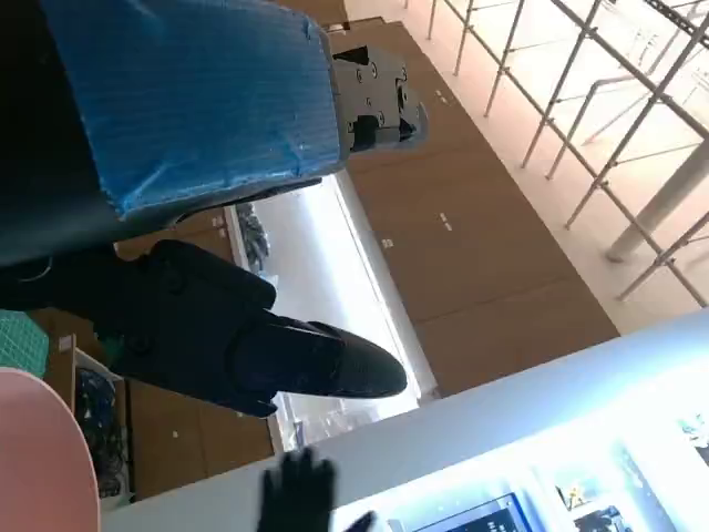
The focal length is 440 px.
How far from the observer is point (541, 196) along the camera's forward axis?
9.058 ft

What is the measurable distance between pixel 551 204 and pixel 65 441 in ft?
9.285

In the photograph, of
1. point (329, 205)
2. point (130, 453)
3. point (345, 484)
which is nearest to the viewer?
point (345, 484)

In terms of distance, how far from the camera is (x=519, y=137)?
9.888 ft

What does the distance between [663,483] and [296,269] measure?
1.726m

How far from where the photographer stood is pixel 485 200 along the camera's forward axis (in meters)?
2.280

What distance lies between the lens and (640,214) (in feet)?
7.784

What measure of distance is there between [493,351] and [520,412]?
823 mm

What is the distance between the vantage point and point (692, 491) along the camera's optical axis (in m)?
1.051

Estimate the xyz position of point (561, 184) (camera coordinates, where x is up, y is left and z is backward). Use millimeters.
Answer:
(541, -1337, -2778)

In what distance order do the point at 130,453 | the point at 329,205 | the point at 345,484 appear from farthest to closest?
the point at 329,205, the point at 130,453, the point at 345,484

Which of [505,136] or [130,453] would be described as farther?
[505,136]

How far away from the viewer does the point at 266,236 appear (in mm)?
2448

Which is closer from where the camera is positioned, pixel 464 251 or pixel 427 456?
pixel 427 456

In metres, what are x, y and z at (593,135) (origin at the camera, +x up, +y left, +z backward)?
(0.860, -1.552, -2.786)

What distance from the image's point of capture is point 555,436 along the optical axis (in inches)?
41.58

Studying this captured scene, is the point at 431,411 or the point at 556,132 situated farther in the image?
the point at 556,132

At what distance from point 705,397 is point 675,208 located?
1.469 m

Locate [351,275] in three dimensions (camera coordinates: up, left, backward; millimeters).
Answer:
(-34, 7, -2245)

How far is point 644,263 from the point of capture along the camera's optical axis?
2.434 m

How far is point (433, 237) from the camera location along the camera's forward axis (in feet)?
7.155

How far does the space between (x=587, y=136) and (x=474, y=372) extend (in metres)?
1.936

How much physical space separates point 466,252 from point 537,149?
1313 millimetres
